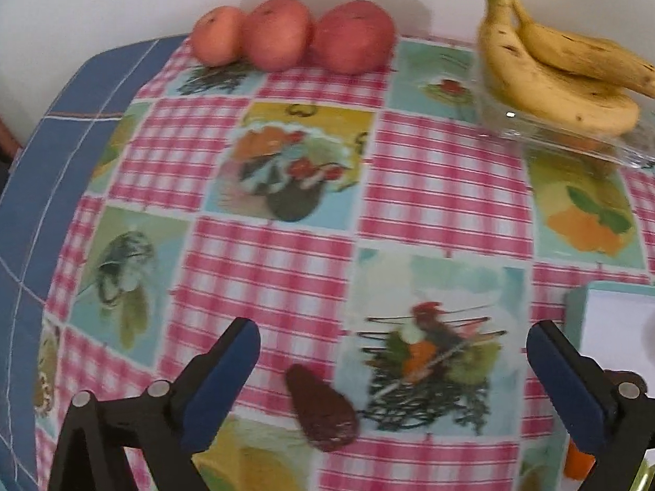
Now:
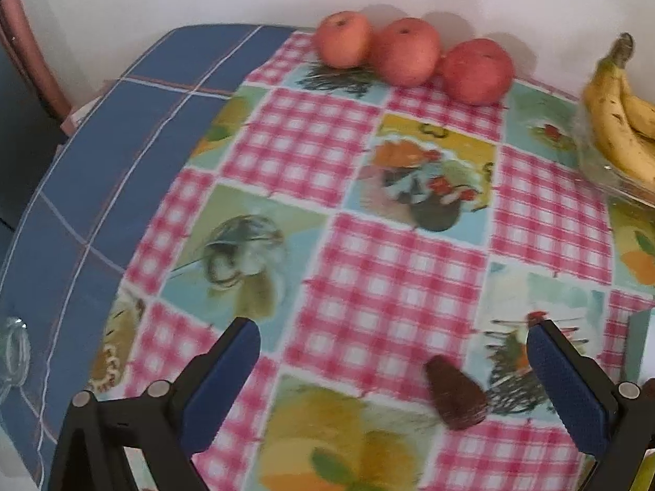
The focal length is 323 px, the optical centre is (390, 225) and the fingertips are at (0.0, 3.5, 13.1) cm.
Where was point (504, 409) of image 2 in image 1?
[393, 424]
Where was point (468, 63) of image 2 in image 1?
[332, 29]
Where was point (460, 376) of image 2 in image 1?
[323, 387]
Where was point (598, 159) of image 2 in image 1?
[496, 105]
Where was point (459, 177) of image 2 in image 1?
[324, 155]
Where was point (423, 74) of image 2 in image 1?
[291, 52]
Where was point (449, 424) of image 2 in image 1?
[311, 444]
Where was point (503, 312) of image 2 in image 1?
[379, 307]
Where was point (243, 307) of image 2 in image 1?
[125, 323]
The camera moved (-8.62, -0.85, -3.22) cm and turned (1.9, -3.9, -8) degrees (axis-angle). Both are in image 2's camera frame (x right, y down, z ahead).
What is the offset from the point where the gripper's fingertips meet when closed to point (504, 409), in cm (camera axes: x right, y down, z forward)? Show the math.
Match in image 1: (393, 424)
Lens distortion: too large to triangulate
Depth by eye ≈ 19.5 cm
Right of the camera ≈ 8.2 cm
Down from the camera ≈ 13.2 cm
From the fingertips = (right, down, depth) − fingertips = (8.2, 13.2, 19.5) − (0.0, 3.5, 13.1) = (8.2, 9.7, 6.4) cm
Between the fingers? no
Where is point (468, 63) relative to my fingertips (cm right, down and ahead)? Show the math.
Match in image 1: (332, 29)
Lens distortion: too large to triangulate
Depth by eye ≈ 28.3 cm
Right of the camera ≈ 7.7 cm
Down from the camera ≈ -16.0 cm
From the fingertips = (right, down, depth) − fingertips = (7.7, -16.0, 28.3) − (0.0, 3.5, 13.1) = (7.7, -19.5, 15.2) cm
Between the fingers? no
